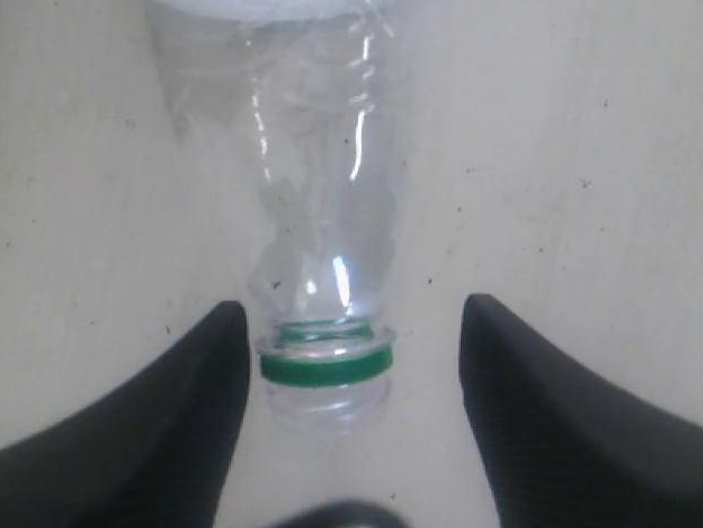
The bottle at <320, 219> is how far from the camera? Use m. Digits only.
0.163
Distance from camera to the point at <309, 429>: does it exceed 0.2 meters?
No
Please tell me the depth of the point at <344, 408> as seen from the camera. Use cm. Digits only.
16.7
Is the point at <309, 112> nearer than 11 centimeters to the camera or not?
No
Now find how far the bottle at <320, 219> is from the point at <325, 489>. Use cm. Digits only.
8.2
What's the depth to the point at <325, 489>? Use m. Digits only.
0.171
